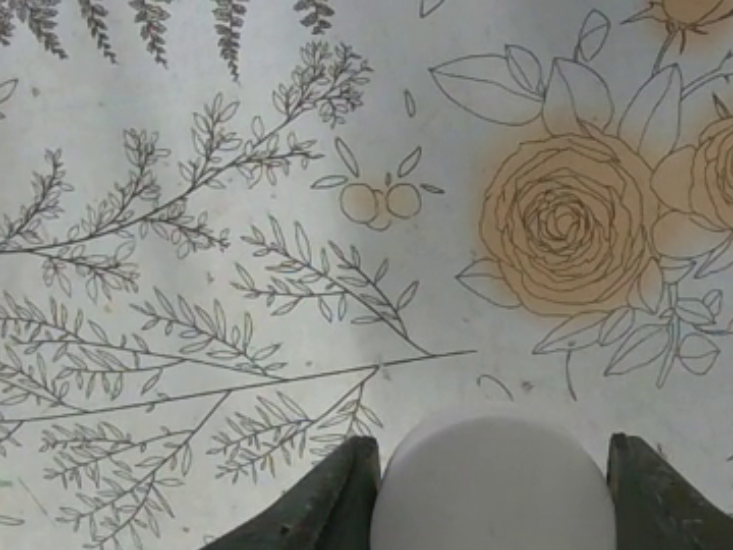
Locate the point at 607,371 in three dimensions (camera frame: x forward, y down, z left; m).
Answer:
(0.198, 0.022, -0.056)

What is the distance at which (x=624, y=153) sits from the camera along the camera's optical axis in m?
0.188

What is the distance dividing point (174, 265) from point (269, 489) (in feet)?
0.203

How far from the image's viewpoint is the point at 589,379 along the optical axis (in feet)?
0.656

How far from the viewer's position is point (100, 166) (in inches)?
8.94

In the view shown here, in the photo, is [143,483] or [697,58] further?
[143,483]

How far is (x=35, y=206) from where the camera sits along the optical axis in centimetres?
23.5

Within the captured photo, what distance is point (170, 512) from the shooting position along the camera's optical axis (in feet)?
0.792

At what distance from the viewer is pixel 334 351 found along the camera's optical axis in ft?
0.715

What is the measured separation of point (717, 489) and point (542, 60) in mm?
106

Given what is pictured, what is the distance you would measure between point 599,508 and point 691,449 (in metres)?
0.077

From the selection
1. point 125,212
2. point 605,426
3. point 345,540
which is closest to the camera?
point 345,540

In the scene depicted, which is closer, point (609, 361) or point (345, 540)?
point (345, 540)

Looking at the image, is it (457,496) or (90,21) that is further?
(90,21)

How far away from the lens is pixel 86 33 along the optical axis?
221mm

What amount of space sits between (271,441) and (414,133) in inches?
3.38

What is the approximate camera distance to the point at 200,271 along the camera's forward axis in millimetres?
225

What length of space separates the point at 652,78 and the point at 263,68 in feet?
0.286

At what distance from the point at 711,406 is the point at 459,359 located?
6.0 cm

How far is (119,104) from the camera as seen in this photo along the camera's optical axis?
0.222 m

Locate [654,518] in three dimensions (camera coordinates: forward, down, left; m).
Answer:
(0.101, 0.029, -0.035)

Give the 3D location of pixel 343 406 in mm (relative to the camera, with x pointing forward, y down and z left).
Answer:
(220, 33, 5)

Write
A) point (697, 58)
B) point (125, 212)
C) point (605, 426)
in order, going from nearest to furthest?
point (697, 58), point (605, 426), point (125, 212)
